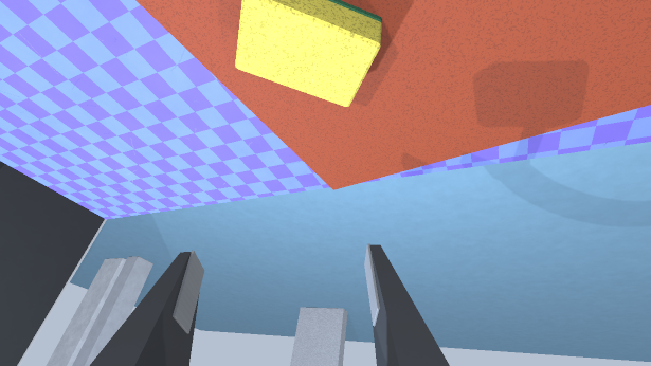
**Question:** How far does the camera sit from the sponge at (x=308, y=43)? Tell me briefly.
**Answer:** It's about 21.9 cm away.

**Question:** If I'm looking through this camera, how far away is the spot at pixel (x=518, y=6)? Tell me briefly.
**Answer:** Somewhere near 21.6 cm.

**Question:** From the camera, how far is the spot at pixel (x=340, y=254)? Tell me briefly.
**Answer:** Somewhere near 210.1 cm.

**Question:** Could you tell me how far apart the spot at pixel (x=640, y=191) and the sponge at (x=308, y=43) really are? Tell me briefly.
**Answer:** Approximately 158.0 cm.

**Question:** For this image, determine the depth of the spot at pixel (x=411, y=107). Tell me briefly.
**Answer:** I'd say 29.6 cm.

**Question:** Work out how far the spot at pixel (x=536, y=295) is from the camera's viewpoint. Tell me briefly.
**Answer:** Maybe 221.5 cm.

